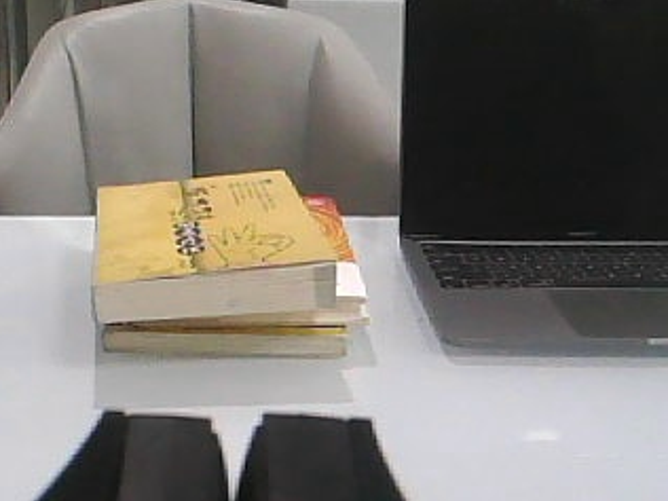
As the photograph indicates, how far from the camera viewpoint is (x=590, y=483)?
521 mm

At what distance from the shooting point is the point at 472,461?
0.537 metres

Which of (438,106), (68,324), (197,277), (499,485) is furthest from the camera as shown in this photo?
(438,106)

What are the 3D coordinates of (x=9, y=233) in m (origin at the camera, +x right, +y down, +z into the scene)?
(-0.279, -0.015, 0.872)

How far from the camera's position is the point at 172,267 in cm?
61.6

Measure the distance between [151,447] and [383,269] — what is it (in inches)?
27.92

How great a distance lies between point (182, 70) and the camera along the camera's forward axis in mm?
1213

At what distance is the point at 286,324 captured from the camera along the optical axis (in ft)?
2.115

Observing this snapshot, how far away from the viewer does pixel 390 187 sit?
3.683 feet

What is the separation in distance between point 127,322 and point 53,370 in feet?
0.202

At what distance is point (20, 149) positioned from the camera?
1.084 meters

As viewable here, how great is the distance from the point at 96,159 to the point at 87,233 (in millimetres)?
305

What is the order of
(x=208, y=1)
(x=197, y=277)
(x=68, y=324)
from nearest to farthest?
(x=197, y=277)
(x=68, y=324)
(x=208, y=1)

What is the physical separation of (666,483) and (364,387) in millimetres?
171

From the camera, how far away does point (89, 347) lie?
655mm

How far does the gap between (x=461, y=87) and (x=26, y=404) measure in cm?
43.8

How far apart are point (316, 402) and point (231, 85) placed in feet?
2.241

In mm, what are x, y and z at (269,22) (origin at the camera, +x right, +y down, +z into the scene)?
(-76, -269, 1222)

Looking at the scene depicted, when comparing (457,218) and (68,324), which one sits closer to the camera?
(68,324)

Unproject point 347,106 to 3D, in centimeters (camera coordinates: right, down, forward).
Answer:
(1.5, -16.1, 116.5)

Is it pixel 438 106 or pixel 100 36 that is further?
pixel 100 36

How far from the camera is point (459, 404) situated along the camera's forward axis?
596mm
